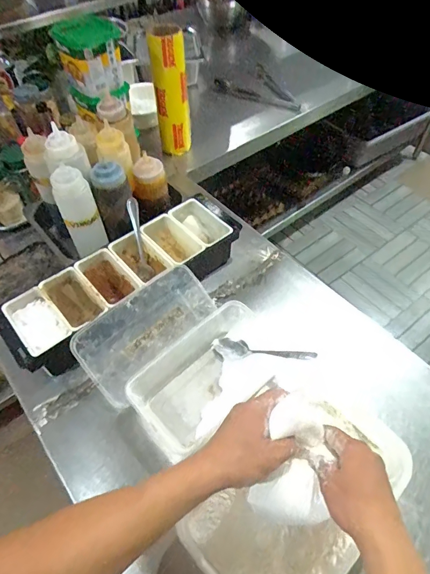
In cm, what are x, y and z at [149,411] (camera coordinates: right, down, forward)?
(-11.3, 21.2, 65.0)

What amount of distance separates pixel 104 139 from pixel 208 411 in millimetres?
539

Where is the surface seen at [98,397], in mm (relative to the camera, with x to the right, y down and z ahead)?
(-203, 192, 662)

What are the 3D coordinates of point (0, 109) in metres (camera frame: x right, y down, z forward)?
(-0.545, -0.451, 0.964)

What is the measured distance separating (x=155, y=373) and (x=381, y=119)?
168.8 centimetres

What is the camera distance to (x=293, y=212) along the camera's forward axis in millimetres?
1789

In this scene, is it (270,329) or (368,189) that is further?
(368,189)

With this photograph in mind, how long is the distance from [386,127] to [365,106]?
0.737ft

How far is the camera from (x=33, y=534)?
0.308 meters

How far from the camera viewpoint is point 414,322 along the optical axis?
164.5 centimetres

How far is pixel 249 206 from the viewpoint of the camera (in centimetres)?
173.0

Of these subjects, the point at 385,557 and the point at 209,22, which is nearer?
the point at 385,557

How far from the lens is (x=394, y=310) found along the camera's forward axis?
168.1 centimetres

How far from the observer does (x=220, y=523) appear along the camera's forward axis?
51.6 cm

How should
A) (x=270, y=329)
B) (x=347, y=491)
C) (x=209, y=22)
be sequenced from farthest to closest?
(x=209, y=22)
(x=270, y=329)
(x=347, y=491)

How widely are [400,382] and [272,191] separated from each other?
1.184 m

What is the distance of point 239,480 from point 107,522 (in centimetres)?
13.2

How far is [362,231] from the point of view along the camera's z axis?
6.299ft

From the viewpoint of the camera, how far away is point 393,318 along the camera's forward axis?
65.59 inches

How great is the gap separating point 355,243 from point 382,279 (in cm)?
22.0

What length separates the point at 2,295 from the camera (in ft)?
2.504

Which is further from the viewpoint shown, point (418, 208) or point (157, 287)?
point (418, 208)

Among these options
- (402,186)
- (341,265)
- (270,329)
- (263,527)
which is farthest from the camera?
(402,186)
